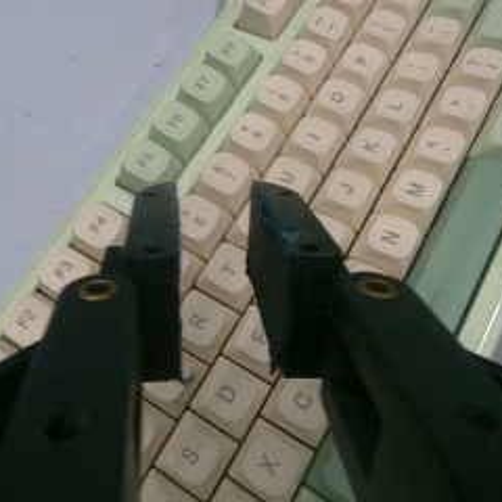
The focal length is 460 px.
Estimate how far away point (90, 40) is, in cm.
25.1
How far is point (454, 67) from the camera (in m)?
0.16
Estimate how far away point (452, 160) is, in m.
0.14
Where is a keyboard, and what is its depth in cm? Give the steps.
Location: (404, 107)
Endpoints: (166, 89), (500, 335)
Span in the image = sqrt((500 - 166)**2 + (335 - 89)**2) = 415 px
True span ~ 13.6 cm
Depth = focal length * true span / span in the image = 460 * 13.6 / 415 = 15.1 cm
